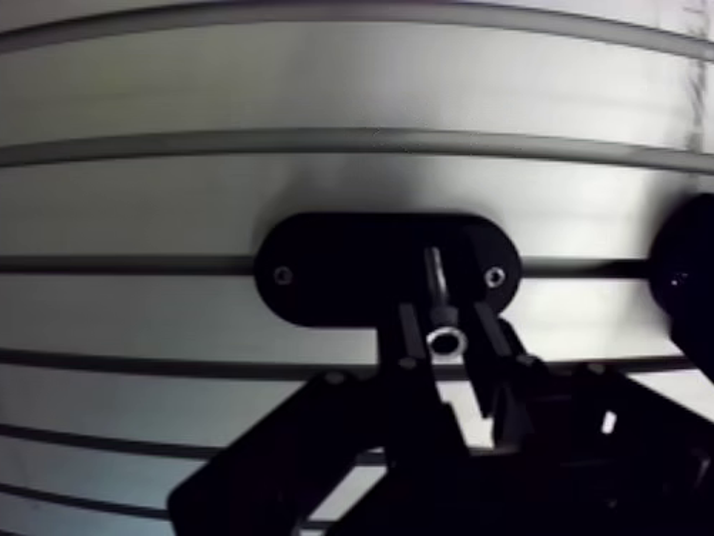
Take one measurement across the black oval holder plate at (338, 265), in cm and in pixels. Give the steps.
Physical size ≈ 10.3 cm
Edges: (254, 270), (520, 270)
Apparent size = 520 - 254 = 266 px
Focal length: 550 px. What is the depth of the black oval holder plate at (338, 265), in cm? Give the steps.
Distance from the camera = focal length * physical size / apparent size = 550 * 10.3 / 266 = 21.3 cm
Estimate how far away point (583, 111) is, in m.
0.19
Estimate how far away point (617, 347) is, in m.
0.23
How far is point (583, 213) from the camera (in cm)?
20.9
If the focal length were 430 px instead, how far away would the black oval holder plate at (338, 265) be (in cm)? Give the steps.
Distance from the camera = focal length * physical size / apparent size = 430 * 10.3 / 266 = 16.7 cm
